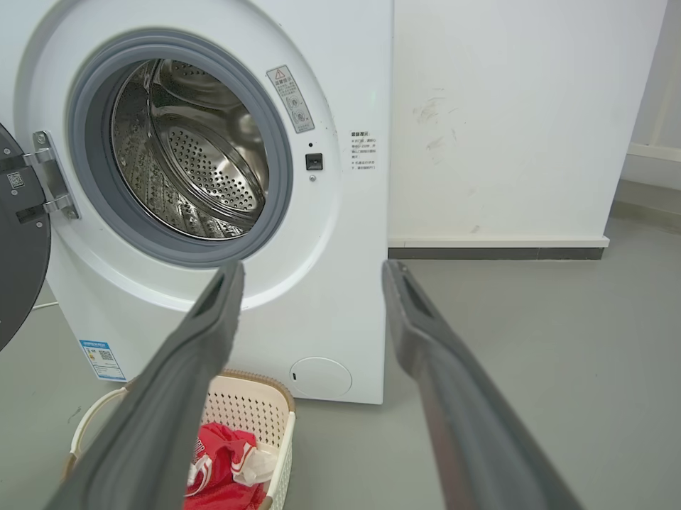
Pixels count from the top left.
Of the surface at (x=596, y=169) and the surface at (x=607, y=327), the one nearer the lens is the surface at (x=607, y=327).
Measured point to point, the surface at (x=59, y=32) and the surface at (x=584, y=186) are 122.4 centimetres apart.
The camera depth at the surface at (x=59, y=319) is 95.0 centimetres.
The nearer to the camera, of the surface at (x=156, y=439) and the surface at (x=584, y=186), is the surface at (x=156, y=439).
The depth of the surface at (x=190, y=77) is 74.8 centimetres.
The camera sees the surface at (x=59, y=32) at a depth of 40.8 centimetres.
A string stretched from the surface at (x=607, y=327) to the surface at (x=59, y=319) would measure 146.1 centimetres.
The Euclidean distance from the surface at (x=596, y=169) to the surface at (x=156, y=439) measures 122.9 centimetres.
